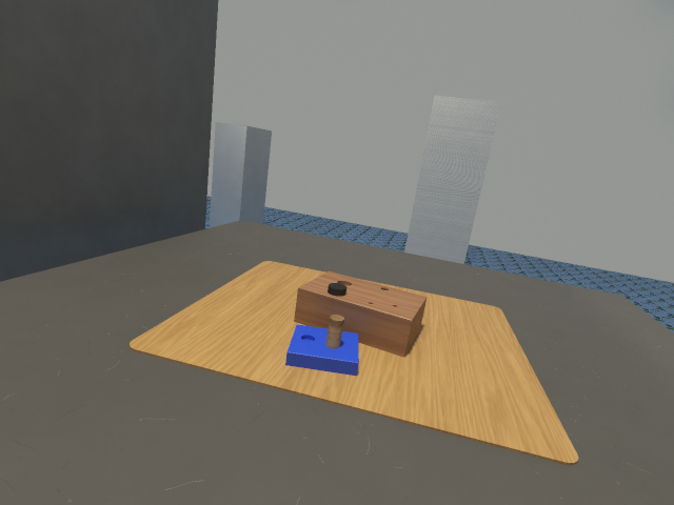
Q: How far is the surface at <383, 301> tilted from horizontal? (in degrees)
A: 0°
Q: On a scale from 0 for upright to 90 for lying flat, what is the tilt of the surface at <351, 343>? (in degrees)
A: 90°
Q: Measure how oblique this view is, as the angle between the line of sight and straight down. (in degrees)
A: 76°
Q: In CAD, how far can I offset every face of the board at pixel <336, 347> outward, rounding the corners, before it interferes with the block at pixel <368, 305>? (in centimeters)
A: 0.7 cm
